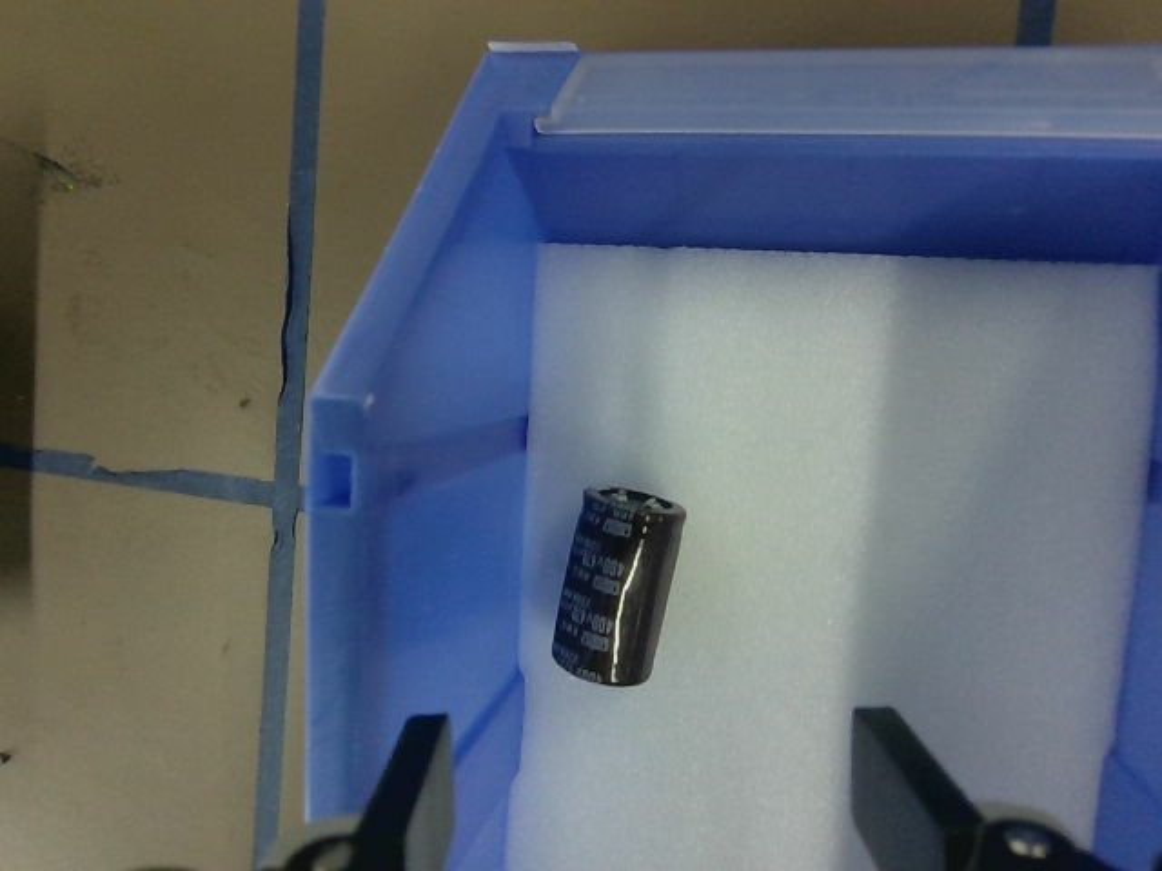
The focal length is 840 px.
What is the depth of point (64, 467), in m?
0.33
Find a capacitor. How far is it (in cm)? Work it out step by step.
Pixel: (623, 554)
Opposite edges: (566, 575), (667, 598)
Size in the image = sqrt((667 - 566)^2 + (598 - 575)^2) = 104 px
Physical size ≈ 2.9 cm
Depth = focal length * physical size / size in the image = 840 * 2.9 / 104 = 23.4 cm
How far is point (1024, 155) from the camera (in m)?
0.19
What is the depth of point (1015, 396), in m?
0.24
